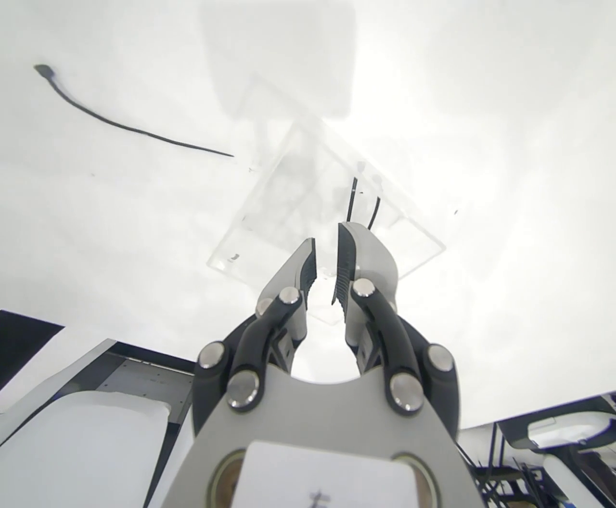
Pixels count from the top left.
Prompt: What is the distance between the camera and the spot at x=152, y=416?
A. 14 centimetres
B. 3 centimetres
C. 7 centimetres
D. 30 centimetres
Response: D.

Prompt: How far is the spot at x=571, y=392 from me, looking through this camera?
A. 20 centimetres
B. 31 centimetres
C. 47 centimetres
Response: B.

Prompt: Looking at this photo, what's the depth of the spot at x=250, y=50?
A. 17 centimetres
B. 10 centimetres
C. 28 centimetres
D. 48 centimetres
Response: B.

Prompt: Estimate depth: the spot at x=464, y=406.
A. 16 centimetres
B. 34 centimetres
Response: B.

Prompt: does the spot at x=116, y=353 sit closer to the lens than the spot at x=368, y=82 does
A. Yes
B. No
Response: B.

